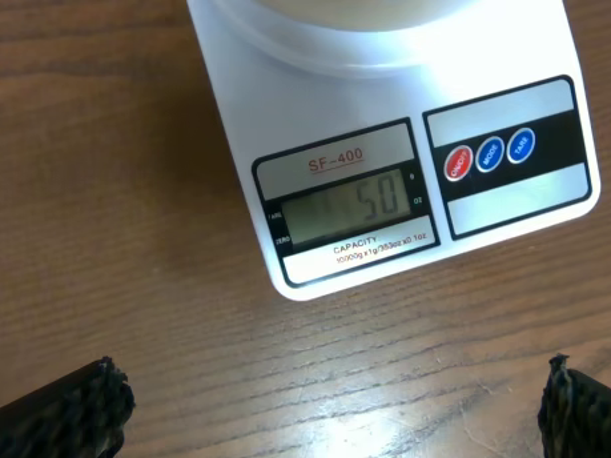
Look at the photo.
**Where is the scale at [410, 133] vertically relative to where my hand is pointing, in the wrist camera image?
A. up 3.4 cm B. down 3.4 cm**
A

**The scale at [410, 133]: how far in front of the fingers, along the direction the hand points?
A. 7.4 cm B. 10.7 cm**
B

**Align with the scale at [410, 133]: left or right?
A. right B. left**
A

